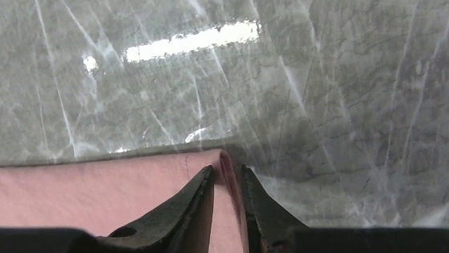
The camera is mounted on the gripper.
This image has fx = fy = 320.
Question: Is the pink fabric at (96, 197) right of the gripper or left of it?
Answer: left

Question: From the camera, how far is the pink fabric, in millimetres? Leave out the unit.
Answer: 204

